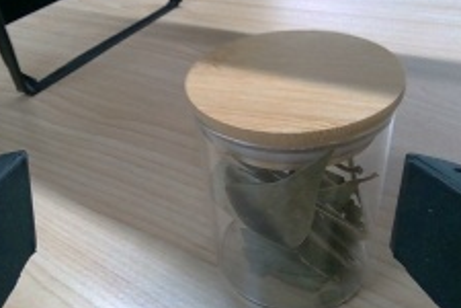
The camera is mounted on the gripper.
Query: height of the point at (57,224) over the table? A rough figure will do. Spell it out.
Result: zero centimetres
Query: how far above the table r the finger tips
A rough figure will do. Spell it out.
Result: eight centimetres
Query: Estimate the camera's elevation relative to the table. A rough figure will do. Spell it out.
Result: fifteen centimetres
